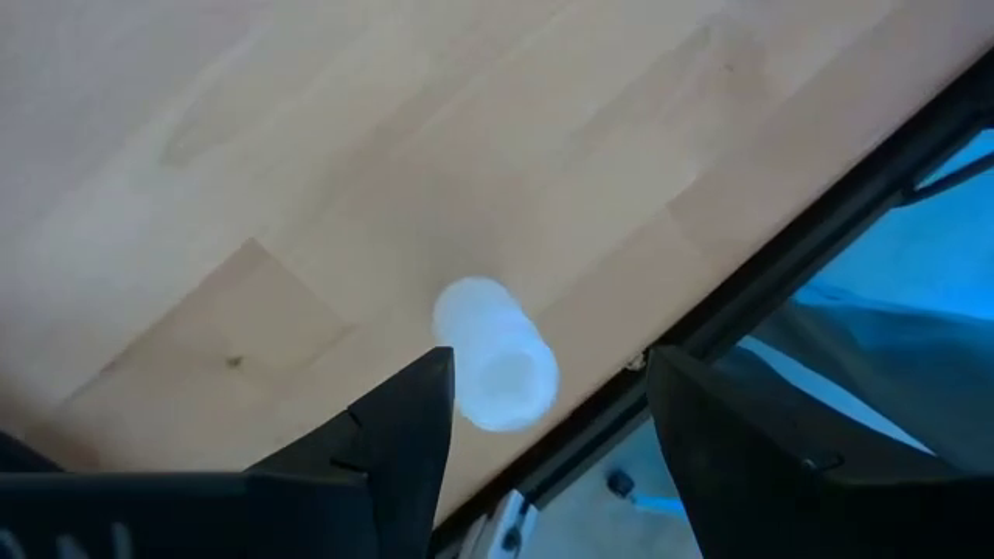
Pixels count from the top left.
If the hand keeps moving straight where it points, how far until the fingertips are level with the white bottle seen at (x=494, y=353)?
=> 0.033 metres
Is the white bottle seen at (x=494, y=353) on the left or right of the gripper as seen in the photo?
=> left
